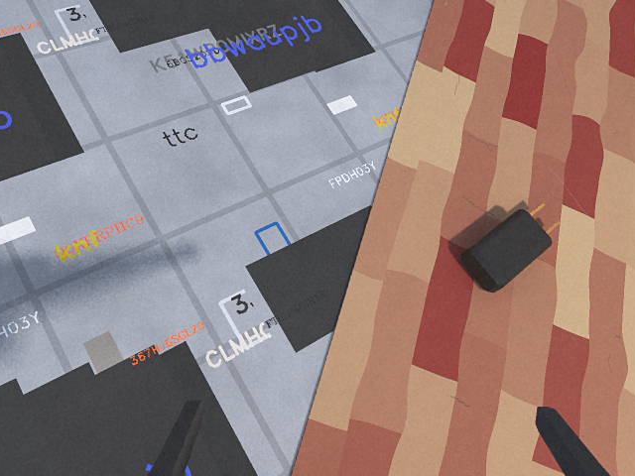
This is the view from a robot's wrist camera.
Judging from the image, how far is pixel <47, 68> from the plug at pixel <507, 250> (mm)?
approximately 254 millimetres
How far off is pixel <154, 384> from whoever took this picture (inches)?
approximately 9.1 inches
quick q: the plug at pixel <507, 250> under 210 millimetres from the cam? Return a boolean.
false
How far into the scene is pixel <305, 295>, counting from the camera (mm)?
approximately 266 millimetres
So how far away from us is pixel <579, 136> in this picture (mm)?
approximately 359 millimetres
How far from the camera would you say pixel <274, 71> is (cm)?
approximately 31.6 centimetres
